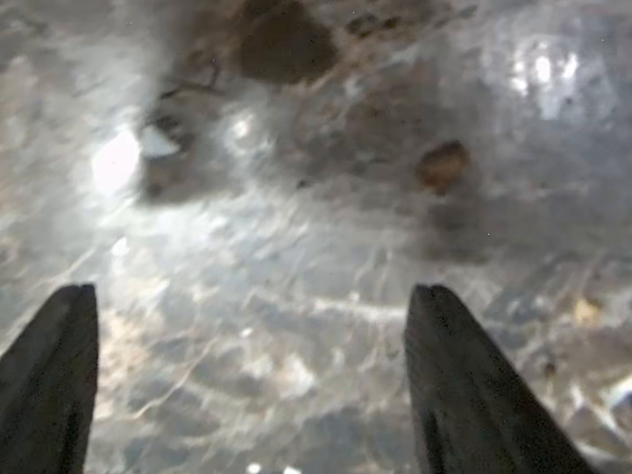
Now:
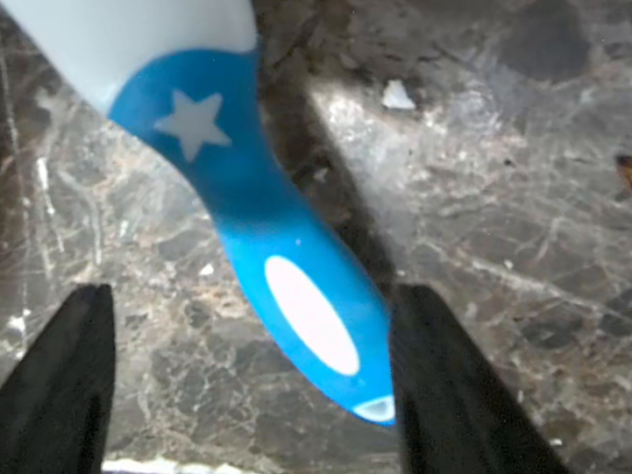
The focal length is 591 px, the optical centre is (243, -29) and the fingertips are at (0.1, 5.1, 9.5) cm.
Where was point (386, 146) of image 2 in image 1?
[170, 199]
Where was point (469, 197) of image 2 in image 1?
[278, 232]
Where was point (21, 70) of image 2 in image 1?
out of view
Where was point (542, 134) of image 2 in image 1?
[323, 142]
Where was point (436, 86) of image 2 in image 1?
[190, 121]
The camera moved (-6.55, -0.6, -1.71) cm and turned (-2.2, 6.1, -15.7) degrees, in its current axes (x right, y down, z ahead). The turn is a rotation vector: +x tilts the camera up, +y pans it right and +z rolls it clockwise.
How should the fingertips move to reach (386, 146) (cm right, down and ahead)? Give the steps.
Same point in image 1: (170, 199)
Lens distortion: small
Without the rotation = (170, 199) rotated by (2.2, -6.1, 15.7) degrees = (50, 142)
Shift in x = 50 − 386 = -336 px
Pixels from centre = 50 − 243 = -193 px
Depth = (focal length × move right − pixels from centre × move ahead) / shift = (591 × (-6.55) − (-193) × (-1.71)) / (-336) = (-3871.05 − 330.03) / (-336) = -4201.08 / (-336) = 12.5 cm
Right of the camera ≈ 3.0 cm
Down from the camera ≈ 3.5 cm
From the fingertips = (right, down, depth) − fingertips = (3.0, 3.5, 12.5) − (0.1, 5.1, 9.5) = (2.9, -1.6, 3.0) cm
Would the fingertips close on that exact spot? no
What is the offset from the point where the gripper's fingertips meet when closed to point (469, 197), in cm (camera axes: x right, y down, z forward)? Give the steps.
Same point in image 1: (278, 232)
Lens distortion: small
Without the rotation = (278, 232) rotated by (2.2, -6.1, 15.7) degrees = (148, 198)
Shift in x = 148 − 469 = -321 px
Pixels from centre = 148 − 243 = -95 px
Depth = (focal length × move right − pixels from centre × move ahead) / shift = (591 × (-6.55) − (-95) × (-1.71)) / (-321) = (-3871.05 − 162.45) / (-321) = -4033.5 / (-321) = 12.6 cm
Right of the camera ≈ 4.8 cm
Down from the camera ≈ 4.5 cm
From the fingertips = (right, down, depth) − fingertips = (4.8, 4.5, 12.6) − (0.1, 5.1, 9.5) = (4.7, -0.6, 3.1) cm
Would the fingertips close on that exact spot? no
